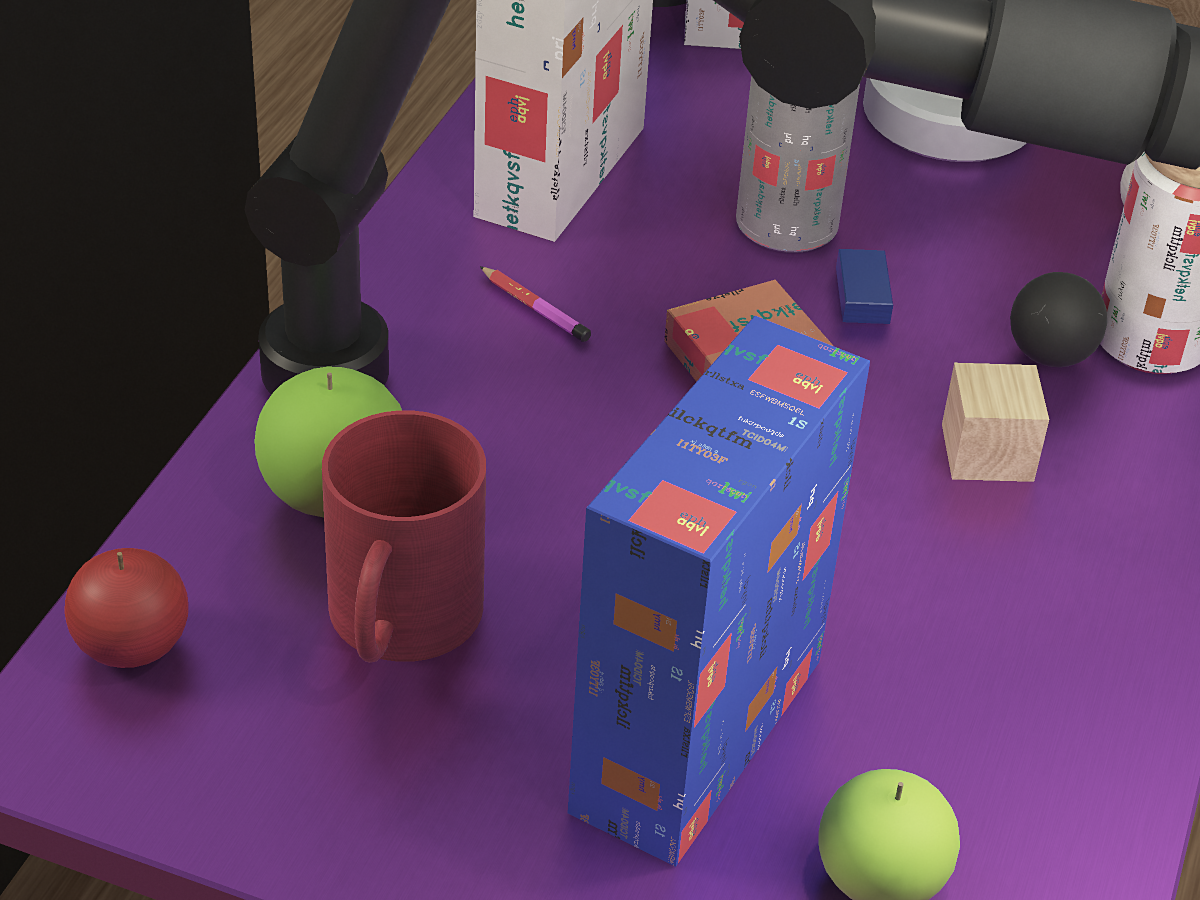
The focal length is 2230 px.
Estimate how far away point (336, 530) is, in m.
1.098
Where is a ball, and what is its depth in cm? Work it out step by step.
Position in the image: (1058, 319)
Edges: (1010, 319), (1106, 319)
Span in the image = 1106 − 1010 = 96 px
True span ≈ 5.5 cm
Distance = focal length × true span / span in the image = 2230 × 5.5 / 96 = 127.8 cm
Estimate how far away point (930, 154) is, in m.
1.492
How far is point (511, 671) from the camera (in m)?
1.138
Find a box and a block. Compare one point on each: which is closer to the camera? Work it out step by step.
Box: pixel (710, 584), depth ≈ 92.6 cm
Block: pixel (864, 286), depth ≈ 136.4 cm
Compare the depths: 92.6 < 136.4
Closer: box
